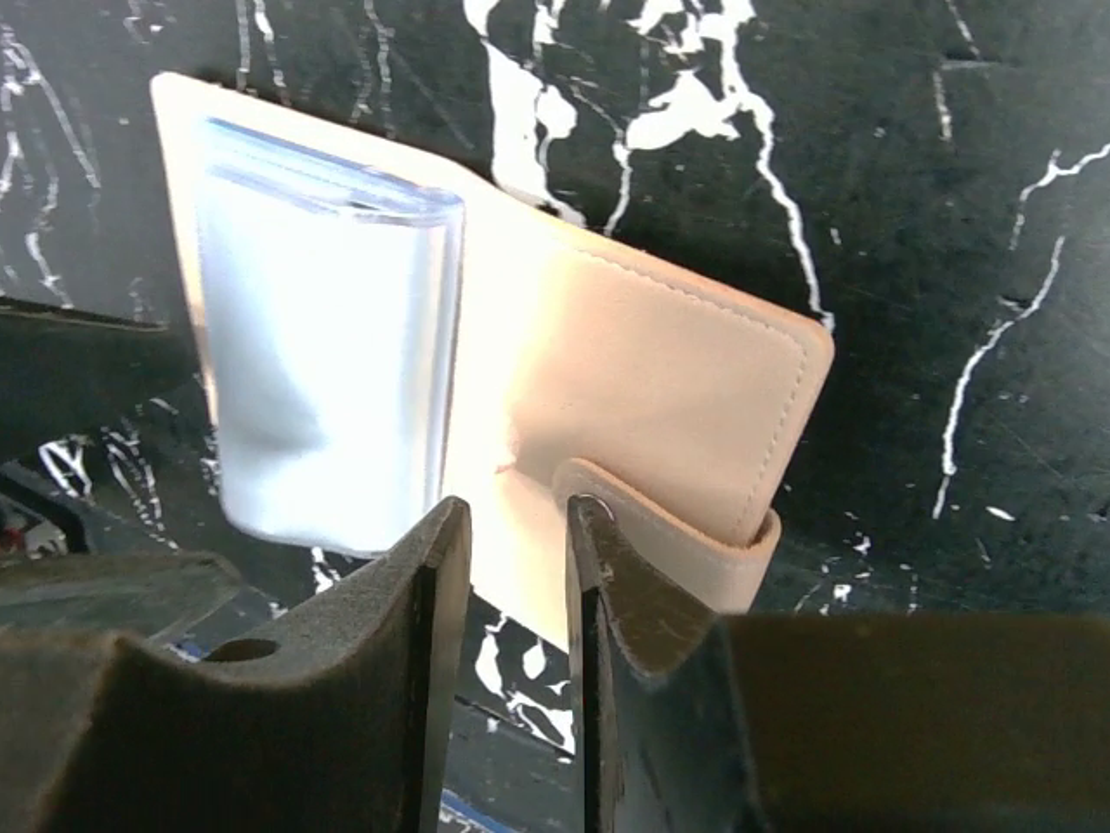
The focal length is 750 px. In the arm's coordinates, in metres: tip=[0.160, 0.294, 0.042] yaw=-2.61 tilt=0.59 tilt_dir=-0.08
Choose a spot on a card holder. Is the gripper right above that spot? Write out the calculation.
Card holder: at (635, 382)
Spot straight below the gripper: (551, 472)
Gap right in the picture: about 0.018 m
Gap up in the picture: about 0.027 m
Picture right, in the arm's axes = (cos(yaw), sin(yaw)) = (cos(-2.61), sin(-2.61)) = (-0.862, -0.507)
Picture up, in the arm's axes = (-sin(yaw), cos(yaw)) = (0.507, -0.862)
Move = gap right * picture right + gap up * picture up = 0.018 * (-0.862, -0.507) + 0.027 * (0.507, -0.862) = (-0.002, -0.032) m
New position = tip + move = (0.160, 0.294) + (-0.002, -0.032) = (0.158, 0.262) m
Distance to move = sqrt((-0.002)^2 + (-0.032)^2) = 0.032 m
Lined up (within 0.02 m)? 0.032 >= 0.02, so no
